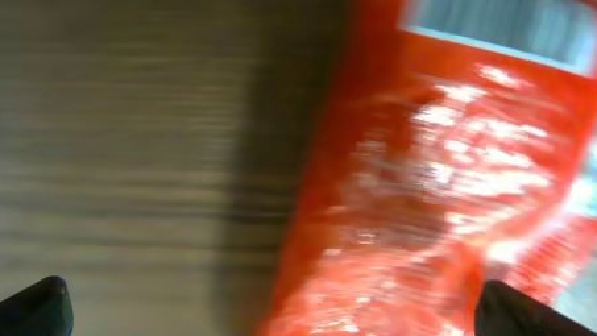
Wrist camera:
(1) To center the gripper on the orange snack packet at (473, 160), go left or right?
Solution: Right
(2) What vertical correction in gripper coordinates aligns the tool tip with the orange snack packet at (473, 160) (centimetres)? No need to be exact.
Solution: Up by 2 centimetres
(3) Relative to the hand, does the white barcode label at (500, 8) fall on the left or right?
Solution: Right
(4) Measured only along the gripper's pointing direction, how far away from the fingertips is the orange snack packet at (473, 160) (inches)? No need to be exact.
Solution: 1 inch
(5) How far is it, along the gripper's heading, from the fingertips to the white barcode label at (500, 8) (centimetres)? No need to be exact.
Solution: 3 centimetres
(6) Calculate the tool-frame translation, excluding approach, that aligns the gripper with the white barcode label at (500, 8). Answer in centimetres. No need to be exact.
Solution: Right by 5 centimetres / up by 6 centimetres
